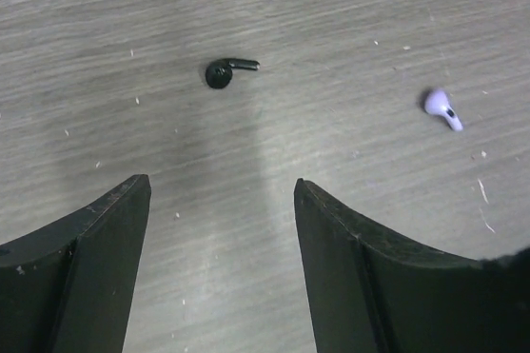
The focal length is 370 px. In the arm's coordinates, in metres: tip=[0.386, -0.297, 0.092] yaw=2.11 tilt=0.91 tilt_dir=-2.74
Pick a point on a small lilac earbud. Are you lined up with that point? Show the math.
Small lilac earbud: at (436, 105)
Where the gripper would land if lowered straight down: (200, 172)
Error right in the image: about 0.147 m
Error up in the image: about 0.043 m
Image right, in the arm's axes = (cos(yaw), sin(yaw)) = (cos(2.11), sin(2.11)) = (-0.513, 0.858)
Image up, in the arm's axes = (-sin(yaw), cos(yaw)) = (-0.858, -0.513)
Move = error right * image right + error up * image up = 0.147 * (-0.513, 0.858) + 0.043 * (-0.858, -0.513) = (-0.112, 0.104) m
New position = tip + move = (0.386, -0.297) + (-0.112, 0.104) = (0.274, -0.193) m
Length of the move = sqrt((-0.112)^2 + 0.104^2) = 0.153 m
Lined up (within 0.02 m)? 0.153 >= 0.02, so no
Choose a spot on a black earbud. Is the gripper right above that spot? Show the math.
Black earbud: at (218, 74)
Where the gripper would land if lowered straight down: (200, 172)
Error right in the image: about 0.009 m
Error up in the image: about 0.055 m
Image right, in the arm's axes = (cos(yaw), sin(yaw)) = (cos(2.11), sin(2.11)) = (-0.513, 0.858)
Image up, in the arm's axes = (-sin(yaw), cos(yaw)) = (-0.858, -0.513)
Move = error right * image right + error up * image up = 0.009 * (-0.513, 0.858) + 0.055 * (-0.858, -0.513) = (-0.052, -0.020) m
New position = tip + move = (0.386, -0.297) + (-0.052, -0.020) = (0.334, -0.317) m
Length of the move = sqrt((-0.052)^2 + (-0.020)^2) = 0.056 m
Lined up (within 0.02 m)? 0.056 >= 0.02, so no
